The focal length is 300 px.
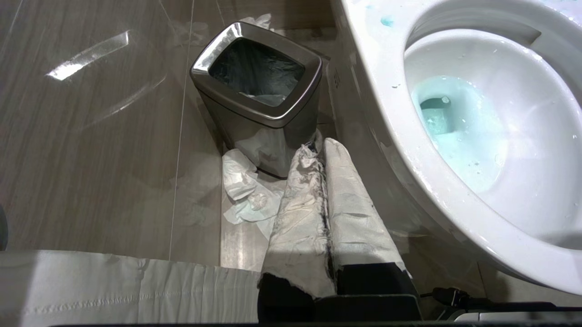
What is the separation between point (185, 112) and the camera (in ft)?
1.811

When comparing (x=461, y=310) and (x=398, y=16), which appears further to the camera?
(x=461, y=310)

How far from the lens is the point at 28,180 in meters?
0.238

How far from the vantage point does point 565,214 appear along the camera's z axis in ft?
1.241

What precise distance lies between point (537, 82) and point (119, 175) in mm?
629

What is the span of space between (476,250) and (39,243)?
39.5cm

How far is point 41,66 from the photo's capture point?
261 mm

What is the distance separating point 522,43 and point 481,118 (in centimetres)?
12.8

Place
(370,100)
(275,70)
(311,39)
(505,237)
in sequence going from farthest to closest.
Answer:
(311,39)
(275,70)
(370,100)
(505,237)

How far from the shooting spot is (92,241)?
0.982ft

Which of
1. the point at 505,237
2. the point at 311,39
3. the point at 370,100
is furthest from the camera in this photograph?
the point at 311,39

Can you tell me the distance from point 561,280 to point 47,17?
1.727ft

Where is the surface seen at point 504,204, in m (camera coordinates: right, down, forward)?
(0.293, 0.054, 0.412)

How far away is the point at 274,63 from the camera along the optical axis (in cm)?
61.0

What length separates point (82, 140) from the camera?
0.996 ft

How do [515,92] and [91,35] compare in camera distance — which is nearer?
[91,35]

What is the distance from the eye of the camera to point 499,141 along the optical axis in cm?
48.9

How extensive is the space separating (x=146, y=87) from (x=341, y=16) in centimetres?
29.6

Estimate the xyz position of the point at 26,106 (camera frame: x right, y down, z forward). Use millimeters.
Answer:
(-223, -49, 244)

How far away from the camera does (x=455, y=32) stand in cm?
52.4

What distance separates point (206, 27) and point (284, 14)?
0.335 metres

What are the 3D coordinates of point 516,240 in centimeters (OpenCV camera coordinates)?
(21.4, 7.2, 28.5)

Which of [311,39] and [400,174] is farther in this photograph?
[311,39]
